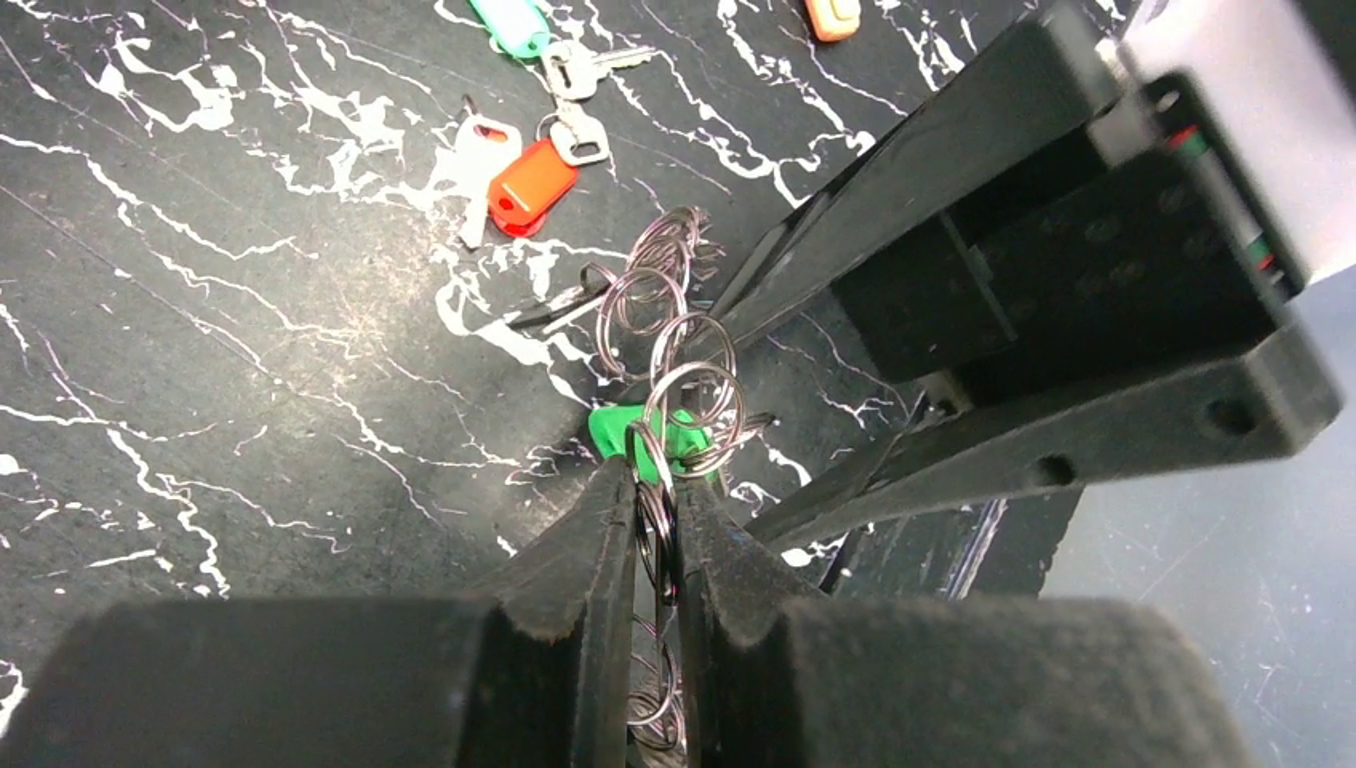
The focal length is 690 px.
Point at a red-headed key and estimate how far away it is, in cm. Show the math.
Position in the image: (539, 176)
Edges: (509, 167), (547, 207)
Apparent size = √((547 − 509)² + (207 − 167)²) = 55 px
Real size ≈ 2.1 cm
Depth = focal length × real size / apparent size = 690 × 2.1 / 55 = 26.3 cm
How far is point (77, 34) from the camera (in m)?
0.23
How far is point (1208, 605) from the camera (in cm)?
43.9
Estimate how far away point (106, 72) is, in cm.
23.2
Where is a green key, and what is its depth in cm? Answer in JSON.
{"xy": [685, 440], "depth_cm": 14.0}
